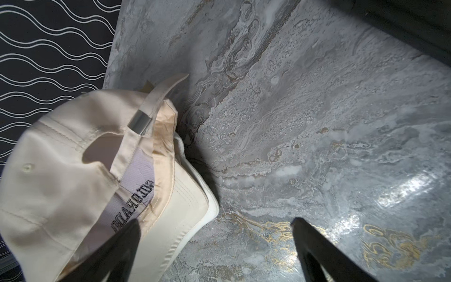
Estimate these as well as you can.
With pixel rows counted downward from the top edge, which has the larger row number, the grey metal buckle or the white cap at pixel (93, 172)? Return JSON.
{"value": "the white cap"}
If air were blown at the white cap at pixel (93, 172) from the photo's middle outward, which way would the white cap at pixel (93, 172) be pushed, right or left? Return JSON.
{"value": "left"}
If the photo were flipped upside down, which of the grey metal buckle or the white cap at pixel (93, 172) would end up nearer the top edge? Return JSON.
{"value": "the white cap"}
